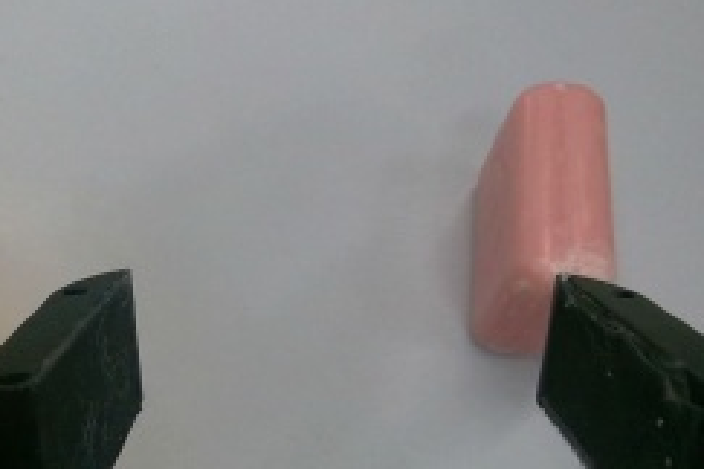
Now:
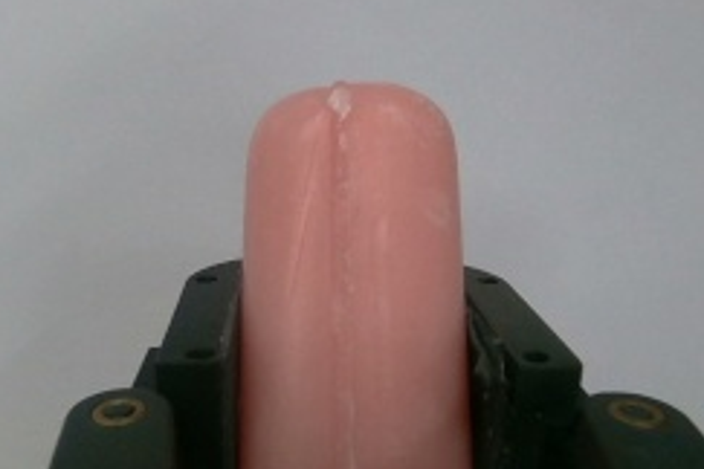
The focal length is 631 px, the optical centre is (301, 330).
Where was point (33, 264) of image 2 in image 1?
[326, 155]
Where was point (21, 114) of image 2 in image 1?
[323, 69]
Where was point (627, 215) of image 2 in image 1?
out of view
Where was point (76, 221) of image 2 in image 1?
[355, 135]
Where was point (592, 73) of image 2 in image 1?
out of view
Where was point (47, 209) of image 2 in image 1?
[337, 126]
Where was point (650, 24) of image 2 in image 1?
out of view
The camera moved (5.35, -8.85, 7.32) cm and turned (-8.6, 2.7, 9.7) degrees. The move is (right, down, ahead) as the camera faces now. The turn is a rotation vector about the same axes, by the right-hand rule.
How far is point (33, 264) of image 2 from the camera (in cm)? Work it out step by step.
Same point in image 1: (326, 155)
Lens distortion: small
With the camera's turn undone = (326, 155) rotated by (8.6, -2.7, -9.7) degrees = (257, 49)
Shift in x = 257 - 33 = 224 px
Pixels from centre = 257 - 301 = -44 px
Depth = (focal length × move right - pixels from centre × move ahead) / shift = (631 × 5.35 - (-44) × 7.32) / 224 = (3375.85 - (-322.08)) / 224 = 3697.93 / 224 = 16.5 cm
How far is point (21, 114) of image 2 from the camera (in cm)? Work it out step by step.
Same point in image 1: (323, 69)
Lens distortion: small
With the camera's turn undone = (323, 69) rotated by (8.6, -2.7, -9.7) degrees = (238, -48)
Shift in x = 238 - 21 = 217 px
Pixels from centre = 238 - 301 = -63 px
Depth = (focal length × move right - pixels from centre × move ahead) / shift = (631 × 5.35 - (-63) × 7.32) / 217 = (3375.85 - (-461.16)) / 217 = 3837.01 / 217 = 17.7 cm
